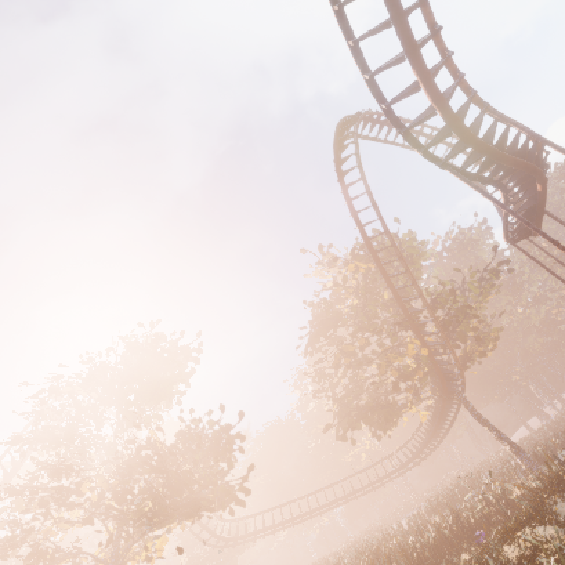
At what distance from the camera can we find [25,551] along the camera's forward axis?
45.1 metres

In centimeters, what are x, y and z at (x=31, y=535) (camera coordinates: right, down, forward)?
(-1035, 1021, 2002)

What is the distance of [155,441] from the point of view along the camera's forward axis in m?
19.6

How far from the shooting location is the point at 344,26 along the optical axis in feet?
34.6

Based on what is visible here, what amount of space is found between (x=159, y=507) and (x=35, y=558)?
6966 millimetres

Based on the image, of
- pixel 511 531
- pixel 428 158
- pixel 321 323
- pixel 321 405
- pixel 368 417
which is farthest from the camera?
pixel 321 405

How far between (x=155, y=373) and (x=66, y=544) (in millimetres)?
40513

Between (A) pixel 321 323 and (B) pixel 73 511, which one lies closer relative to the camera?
(B) pixel 73 511

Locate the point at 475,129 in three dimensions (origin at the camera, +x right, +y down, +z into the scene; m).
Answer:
(5.69, -4.54, 12.41)

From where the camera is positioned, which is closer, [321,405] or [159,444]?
[159,444]

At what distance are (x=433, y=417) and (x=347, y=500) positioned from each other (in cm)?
1364

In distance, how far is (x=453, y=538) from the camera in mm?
22243

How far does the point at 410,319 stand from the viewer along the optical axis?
26.9 metres

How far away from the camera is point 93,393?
22.9 metres

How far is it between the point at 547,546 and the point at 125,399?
1799cm

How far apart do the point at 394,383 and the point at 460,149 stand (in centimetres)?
1935

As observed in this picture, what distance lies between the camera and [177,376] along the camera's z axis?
24597 millimetres

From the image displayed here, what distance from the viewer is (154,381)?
2417cm

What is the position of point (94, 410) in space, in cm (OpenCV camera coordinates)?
(-904, 599, 2249)

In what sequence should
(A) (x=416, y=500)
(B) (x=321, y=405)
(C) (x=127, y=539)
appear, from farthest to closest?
(B) (x=321, y=405), (A) (x=416, y=500), (C) (x=127, y=539)

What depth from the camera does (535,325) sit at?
67.3 meters

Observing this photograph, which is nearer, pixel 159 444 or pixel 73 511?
pixel 159 444

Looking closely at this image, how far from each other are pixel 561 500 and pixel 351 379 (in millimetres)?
18141
